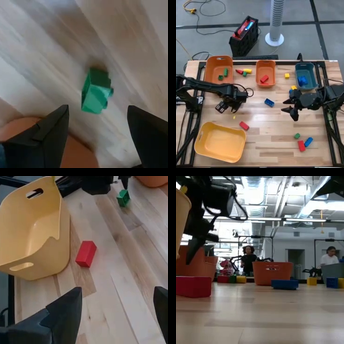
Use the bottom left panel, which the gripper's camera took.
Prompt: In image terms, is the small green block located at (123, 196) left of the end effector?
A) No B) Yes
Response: A

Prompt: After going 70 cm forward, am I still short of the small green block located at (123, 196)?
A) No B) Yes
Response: A

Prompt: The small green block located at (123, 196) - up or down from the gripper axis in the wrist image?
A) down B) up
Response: B

